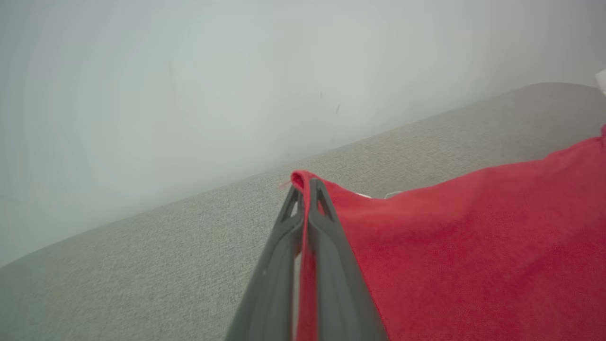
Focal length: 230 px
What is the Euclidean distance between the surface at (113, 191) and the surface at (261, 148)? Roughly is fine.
27cm.
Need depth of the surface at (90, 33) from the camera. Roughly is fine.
28cm.
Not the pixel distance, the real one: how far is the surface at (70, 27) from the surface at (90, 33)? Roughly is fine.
2cm.
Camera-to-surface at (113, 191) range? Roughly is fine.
39cm.
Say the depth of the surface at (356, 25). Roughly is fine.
39cm.
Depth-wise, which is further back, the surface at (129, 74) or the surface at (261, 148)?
The surface at (261, 148).
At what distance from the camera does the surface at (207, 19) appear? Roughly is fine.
32cm.
